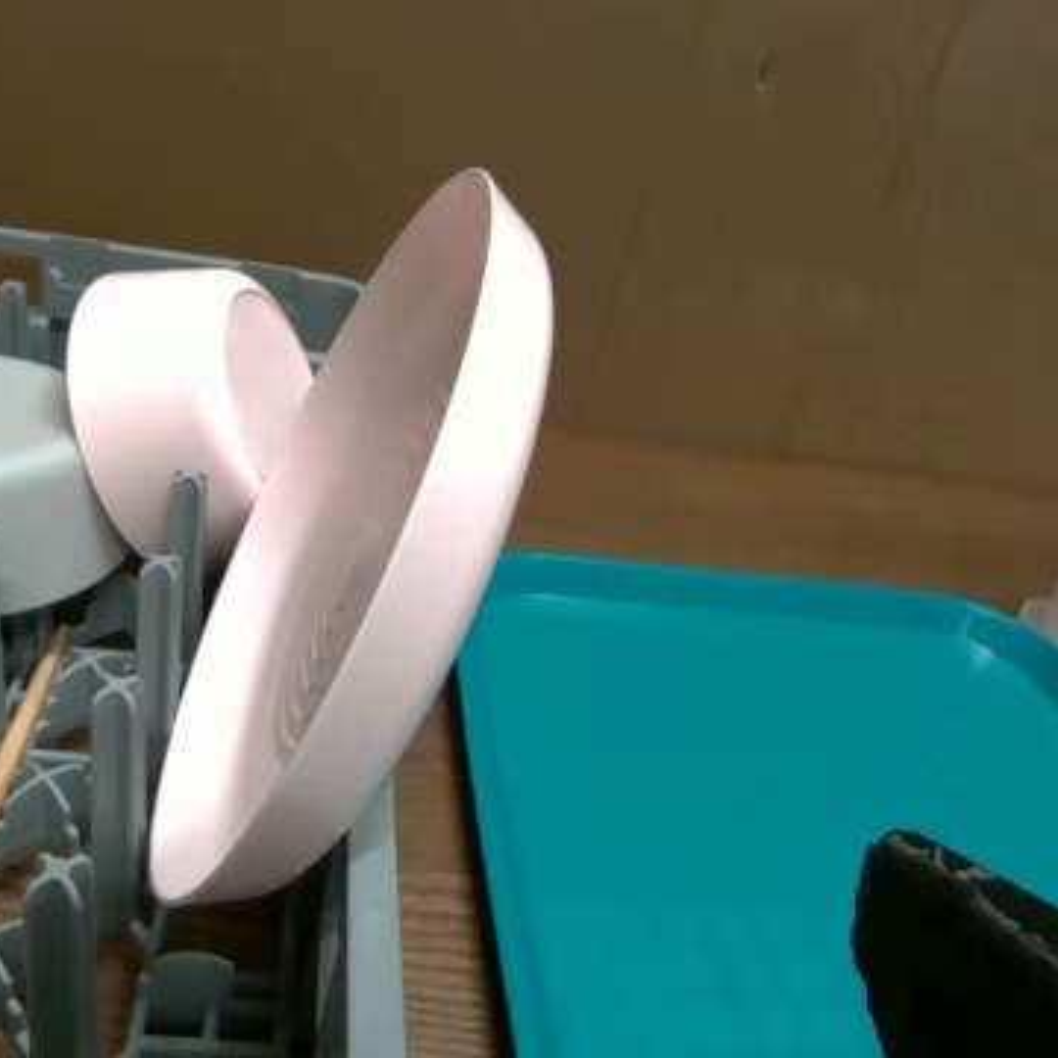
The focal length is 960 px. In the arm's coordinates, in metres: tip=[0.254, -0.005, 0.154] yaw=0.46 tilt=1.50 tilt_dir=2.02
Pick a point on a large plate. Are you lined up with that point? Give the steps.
Large plate: at (345, 559)
Going straight down, the gripper lands: below the picture
Offset right in the picture ≈ -0.006 m
Offset up in the picture ≈ 0.169 m
Picture right, in the arm's axes = (cos(yaw), sin(yaw)) = (cos(0.46), sin(0.46)) = (0.896, 0.444)
Picture up, in the arm's axes = (-sin(yaw), cos(yaw)) = (-0.444, 0.896)
Move = offset right × picture right + offset up × picture up = -0.006 × (0.896, 0.444) + 0.169 × (-0.444, 0.896) = (-0.080, 0.149) m
Goal = tip + move = (0.254, -0.005) + (-0.080, 0.149) = (0.174, 0.144) m
Length of the move = √((-0.080)² + 0.149²) = 0.169 m
Lined up (within 0.02 m)? 0.169 ≥ 0.02, so no
